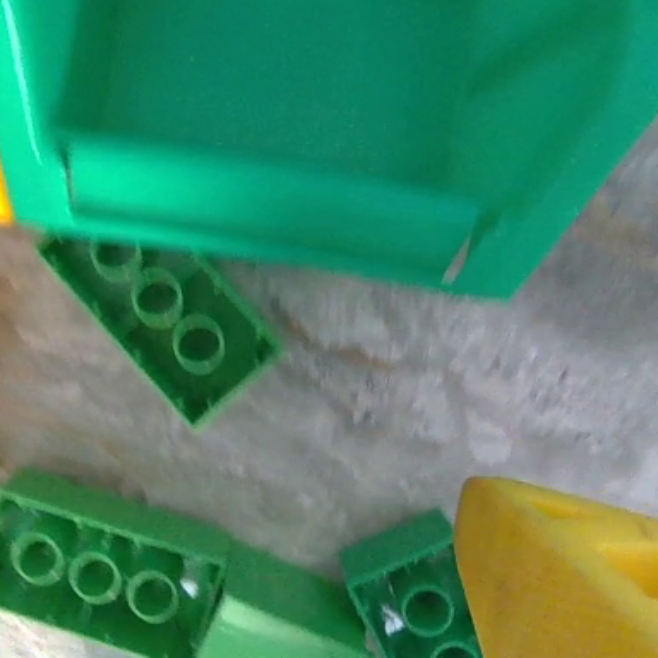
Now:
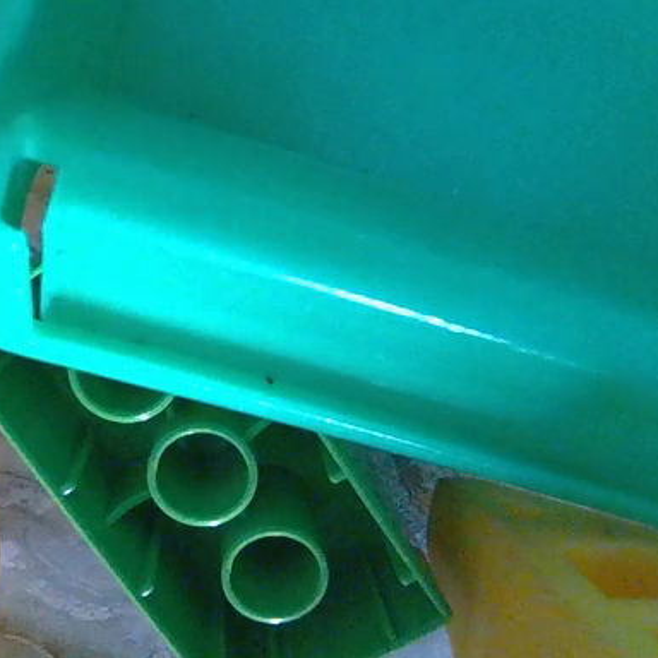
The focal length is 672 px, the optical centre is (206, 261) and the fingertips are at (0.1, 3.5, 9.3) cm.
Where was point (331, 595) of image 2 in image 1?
[229, 355]
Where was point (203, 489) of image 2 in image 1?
[159, 308]
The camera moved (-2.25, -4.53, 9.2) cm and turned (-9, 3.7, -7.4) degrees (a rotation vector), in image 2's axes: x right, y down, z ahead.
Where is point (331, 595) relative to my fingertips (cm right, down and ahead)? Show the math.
In image 1: (229, 355)
Lens distortion: small
With the camera's turn undone = (229, 355) rotated by (9, -3.7, 7.4) degrees = (180, 248)
Disparity in y = 248 - 595 = -347 px
Pixels from centre = 248 - 261 = -13 px
Depth = (focal length * move down - pixels from centre * move ahead) / disparity = (672 * (-4.53) - (-13) * 9.2) / (-347) = (-3044.16 - (-119.6)) / (-347) = -2924.56 / (-347) = 8.4 cm
Right of the camera = (x - centre x) * depth / focal length = (331 - 206) * 8.4 / 672 = 1.6 cm
Down from the camera = (y - centre y) * depth / focal length = (595 - 261) * 8.4 / 672 = 4.2 cm
From the fingertips = (right, down, depth) - fingertips = (1.6, 4.2, 8.4) - (0.1, 3.5, 9.3) = (1.5, 0.7, -0.9) cm
If I closed now, would that point be between the fingertips? yes
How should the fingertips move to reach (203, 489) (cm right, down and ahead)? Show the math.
In image 1: (159, 308)
Lens distortion: small
With the camera's turn undone = (159, 308) rotated by (9, -3.7, 7.4) degrees = (116, 193)
Disparity in y = 193 - 489 = -296 px
Pixels from centre = 193 - 261 = -68 px
Depth = (focal length * move down - pixels from centre * move ahead) / disparity = (672 * (-4.53) - (-68) * 9.2) / (-296) = (-3044.16 - (-625.6)) / (-296) = -2418.56 / (-296) = 8.2 cm
Right of the camera = (x - centre x) * depth / focal length = (203 - 206) * 8.2 / 672 = 0.0 cm
Down from the camera = (y - centre y) * depth / focal length = (489 - 261) * 8.2 / 672 = 2.8 cm
From the fingertips = (right, down, depth) - fingertips = (0.0, 2.8, 8.2) - (0.1, 3.5, 9.3) = (-0.1, -0.7, -1.1) cm
If I closed now, would that point be between the fingertips? maybe
